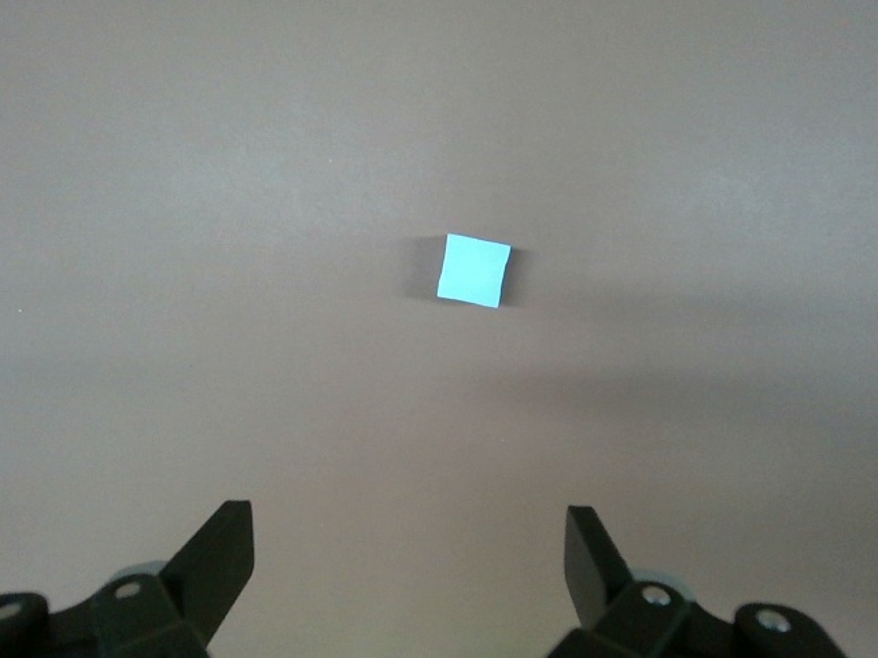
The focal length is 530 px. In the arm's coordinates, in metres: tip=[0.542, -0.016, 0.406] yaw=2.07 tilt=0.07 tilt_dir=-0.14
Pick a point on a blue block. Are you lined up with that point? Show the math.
Blue block: pixel (476, 269)
Where the gripper would land: (449, 337)
Gap right in the picture ≈ 0.028 m
Gap up in the picture ≈ 0.074 m
Picture right, in the arm's axes = (cos(yaw), sin(yaw)) = (cos(2.07), sin(2.07)) = (-0.479, 0.878)
Picture up, in the arm's axes = (-sin(yaw), cos(yaw)) = (-0.878, -0.479)
Move = gap right * picture right + gap up * picture up = 0.028 * (-0.479, 0.878) + 0.074 * (-0.878, -0.479) = (-0.078, -0.011) m
Goal = tip + move = (0.542, -0.016) + (-0.078, -0.011) = (0.464, -0.027) m
Length of the move = sqrt((-0.078)^2 + (-0.011)^2) = 0.079 m
Lined up (within 0.02 m)? 0.079 >= 0.02, so no
